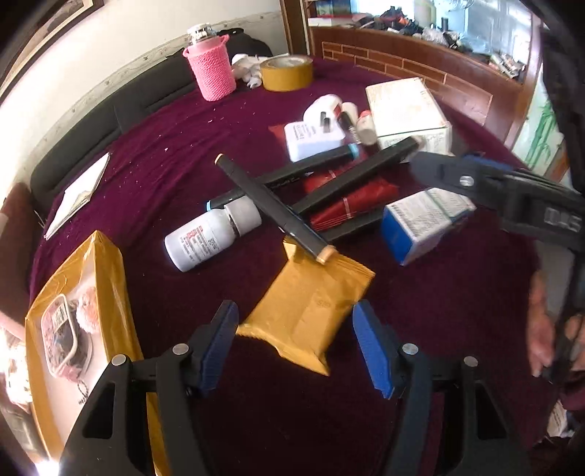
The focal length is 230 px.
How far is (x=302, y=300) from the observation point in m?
0.13

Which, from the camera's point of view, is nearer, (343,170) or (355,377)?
(355,377)

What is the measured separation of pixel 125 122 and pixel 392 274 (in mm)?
1401

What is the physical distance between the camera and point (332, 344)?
0.441 ft

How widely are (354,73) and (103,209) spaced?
0.54m

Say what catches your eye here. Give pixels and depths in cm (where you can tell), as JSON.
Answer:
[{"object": "small yellow packet", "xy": [311, 308], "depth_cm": 12.7}, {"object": "large yellow pouch", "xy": [70, 330]}, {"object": "white pill bottle", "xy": [208, 234], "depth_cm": 16.0}, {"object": "paper", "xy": [79, 194]}, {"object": "blue-white medicine box", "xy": [424, 223], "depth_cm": 13.2}]

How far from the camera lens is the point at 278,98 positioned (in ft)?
1.09

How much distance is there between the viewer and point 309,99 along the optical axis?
315 millimetres

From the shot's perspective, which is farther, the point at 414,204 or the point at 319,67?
the point at 319,67

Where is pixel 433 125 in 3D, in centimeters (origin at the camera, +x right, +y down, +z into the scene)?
(12.6, -11.0, 15.0)

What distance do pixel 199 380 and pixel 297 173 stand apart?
16.2 centimetres

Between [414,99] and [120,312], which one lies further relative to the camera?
[414,99]

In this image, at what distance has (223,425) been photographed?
111mm

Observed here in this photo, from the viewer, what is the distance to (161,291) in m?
0.17

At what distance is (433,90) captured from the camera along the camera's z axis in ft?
1.98

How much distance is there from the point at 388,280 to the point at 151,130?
50.6 centimetres

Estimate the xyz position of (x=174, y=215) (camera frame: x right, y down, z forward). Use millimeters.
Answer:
(-126, -35, 213)

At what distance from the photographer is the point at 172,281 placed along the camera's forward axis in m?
0.17
